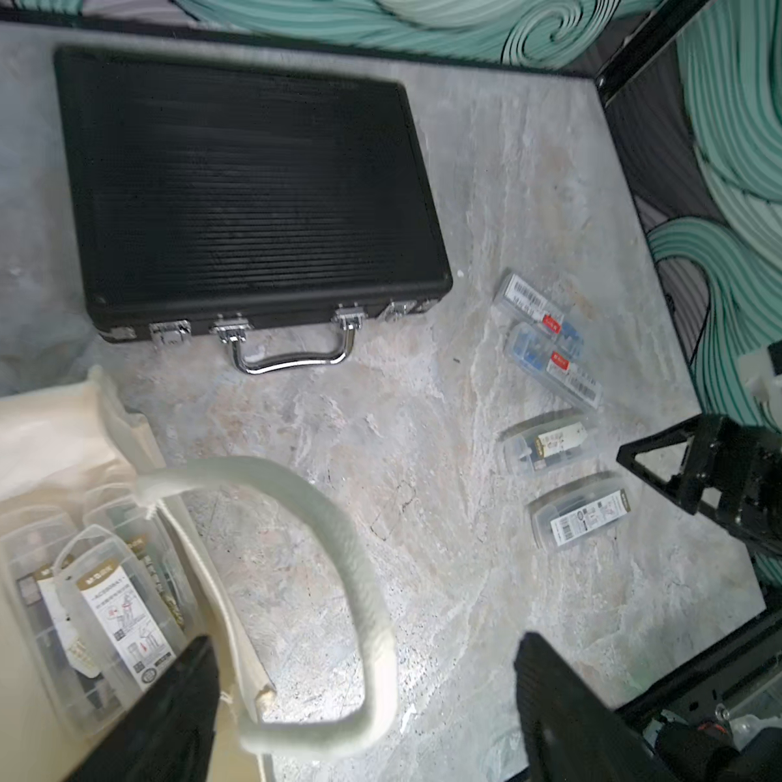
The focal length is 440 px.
Q1. Planning a pinch grasp: is the briefcase seen at x=251, y=189 narrower than the 15 centimeters finger gap? Write 1 for yes and 0 for no.
A1. 0

Q2. Tell me the distance from the viewpoint to the handle seen at x=369, y=596. [centimetres] Number only.
A2. 12.9

